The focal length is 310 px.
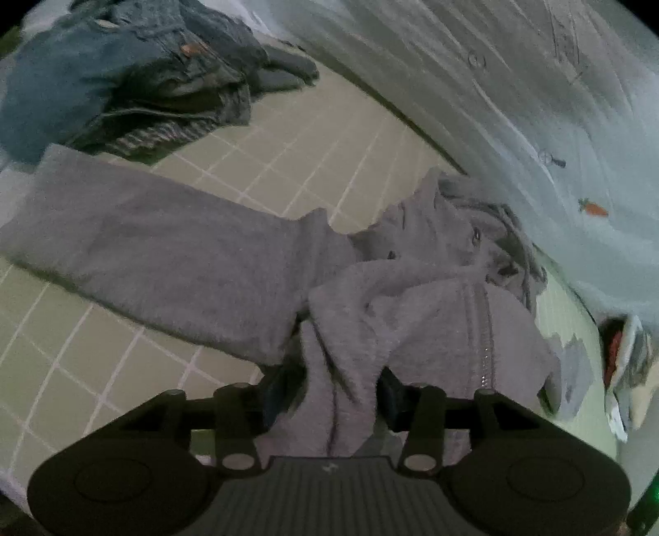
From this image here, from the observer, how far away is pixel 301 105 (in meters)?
0.351

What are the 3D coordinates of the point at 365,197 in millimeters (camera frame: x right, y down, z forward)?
(39, -102, 323)

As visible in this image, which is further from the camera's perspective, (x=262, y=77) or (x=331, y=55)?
(x=331, y=55)

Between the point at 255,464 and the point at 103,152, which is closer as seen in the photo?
the point at 255,464

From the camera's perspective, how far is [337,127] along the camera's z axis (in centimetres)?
36.2

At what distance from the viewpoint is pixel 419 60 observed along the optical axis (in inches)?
13.12

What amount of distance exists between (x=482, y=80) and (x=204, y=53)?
354mm

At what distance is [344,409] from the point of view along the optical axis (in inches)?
5.02

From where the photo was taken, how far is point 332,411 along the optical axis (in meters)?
0.128

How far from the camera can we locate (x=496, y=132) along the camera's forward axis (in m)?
0.364

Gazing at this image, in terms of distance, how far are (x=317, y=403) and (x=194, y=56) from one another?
0.260m

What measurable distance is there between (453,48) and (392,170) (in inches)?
8.25

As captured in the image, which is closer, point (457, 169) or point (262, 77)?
point (262, 77)

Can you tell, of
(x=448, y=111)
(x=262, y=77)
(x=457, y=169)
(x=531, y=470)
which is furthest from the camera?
(x=457, y=169)

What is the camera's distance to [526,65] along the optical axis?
24.9cm

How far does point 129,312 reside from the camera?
163 millimetres

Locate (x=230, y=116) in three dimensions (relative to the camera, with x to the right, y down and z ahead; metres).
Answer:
(-0.105, -0.184, 0.273)

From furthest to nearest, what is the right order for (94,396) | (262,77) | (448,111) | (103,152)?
(448,111)
(262,77)
(103,152)
(94,396)

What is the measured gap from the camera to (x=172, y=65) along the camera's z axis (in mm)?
166

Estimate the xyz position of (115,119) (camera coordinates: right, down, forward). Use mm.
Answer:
(-172, -137, 170)

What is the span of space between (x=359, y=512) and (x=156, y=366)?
0.169 metres

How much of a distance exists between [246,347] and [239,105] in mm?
257

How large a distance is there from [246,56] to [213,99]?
2.07 inches
